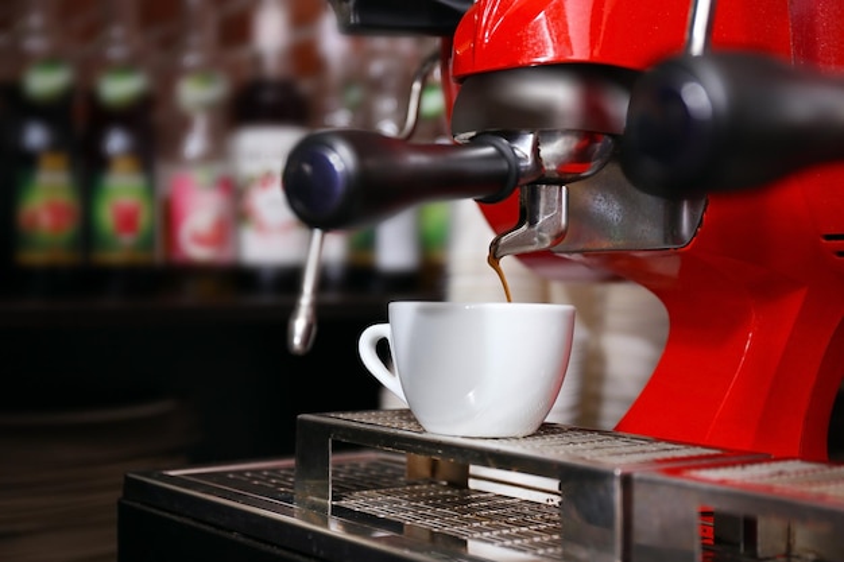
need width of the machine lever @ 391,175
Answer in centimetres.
3 centimetres
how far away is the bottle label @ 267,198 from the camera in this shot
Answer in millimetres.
1761 millimetres
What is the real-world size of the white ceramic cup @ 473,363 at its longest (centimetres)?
10 centimetres
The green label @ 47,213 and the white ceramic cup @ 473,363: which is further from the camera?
the green label
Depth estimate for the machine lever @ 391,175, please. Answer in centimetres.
80 centimetres
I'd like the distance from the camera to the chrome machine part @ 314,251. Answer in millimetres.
1034 millimetres
